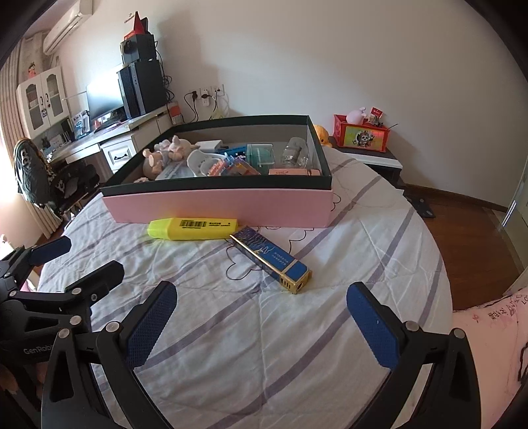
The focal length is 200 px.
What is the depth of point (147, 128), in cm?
96.1
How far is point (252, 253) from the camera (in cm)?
17.1
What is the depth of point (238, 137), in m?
0.37
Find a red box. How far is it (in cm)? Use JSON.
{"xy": [361, 136], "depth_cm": 101.9}
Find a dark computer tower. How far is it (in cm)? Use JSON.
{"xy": [144, 89], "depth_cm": 87.9}
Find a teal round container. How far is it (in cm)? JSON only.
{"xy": [261, 155], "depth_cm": 22.8}
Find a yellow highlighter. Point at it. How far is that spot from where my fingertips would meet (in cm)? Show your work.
Where the fingertips would meet: at (262, 282), depth: about 12.9 cm
Yellow highlighter: at (193, 228), depth: about 19.9 cm
Ahead = object depth - fingertip depth = 19.9 - 12.9 = 7.0 cm
Right of the fingertips: about -6.9 cm
Down from the fingertips: about -3.4 cm
Straight-line distance = sqrt(ahead^2 + right^2 + down^2) = sqrt(7.0^2 + (-6.9)^2 + (-3.4)^2) = 10.4 cm
